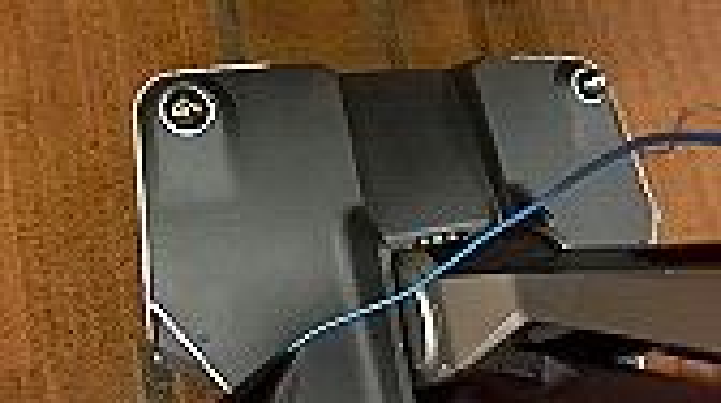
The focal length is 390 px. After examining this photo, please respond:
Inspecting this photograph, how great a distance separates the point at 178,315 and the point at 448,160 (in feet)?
1.19

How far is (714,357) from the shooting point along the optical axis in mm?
199

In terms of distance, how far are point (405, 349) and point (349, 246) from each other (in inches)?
4.50

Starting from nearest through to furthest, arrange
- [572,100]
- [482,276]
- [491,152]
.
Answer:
[482,276] → [491,152] → [572,100]

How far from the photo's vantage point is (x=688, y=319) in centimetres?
16.2

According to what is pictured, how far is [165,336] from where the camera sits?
1.218 ft

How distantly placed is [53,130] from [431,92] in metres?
0.60

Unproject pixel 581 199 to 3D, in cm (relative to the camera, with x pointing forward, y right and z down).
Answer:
(52.2, 29.6, -0.3)

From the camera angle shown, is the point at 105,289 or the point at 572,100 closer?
the point at 572,100

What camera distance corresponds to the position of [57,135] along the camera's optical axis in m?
0.63

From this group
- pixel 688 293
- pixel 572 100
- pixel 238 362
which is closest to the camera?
pixel 688 293

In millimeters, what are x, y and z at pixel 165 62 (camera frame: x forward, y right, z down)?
(682, -341, -245)

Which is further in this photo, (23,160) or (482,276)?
(23,160)

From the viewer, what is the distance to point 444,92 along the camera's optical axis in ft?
1.83

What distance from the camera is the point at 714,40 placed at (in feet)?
3.63

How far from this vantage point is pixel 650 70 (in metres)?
1.02

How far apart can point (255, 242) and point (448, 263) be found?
201 mm

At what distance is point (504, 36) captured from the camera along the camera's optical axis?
899mm

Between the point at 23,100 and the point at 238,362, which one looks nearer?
the point at 238,362

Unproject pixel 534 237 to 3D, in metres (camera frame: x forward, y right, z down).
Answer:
(0.394, 0.176, 0.037)

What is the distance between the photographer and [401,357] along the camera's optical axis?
0.36 meters

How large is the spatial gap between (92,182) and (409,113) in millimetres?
524

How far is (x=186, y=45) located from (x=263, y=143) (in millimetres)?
397
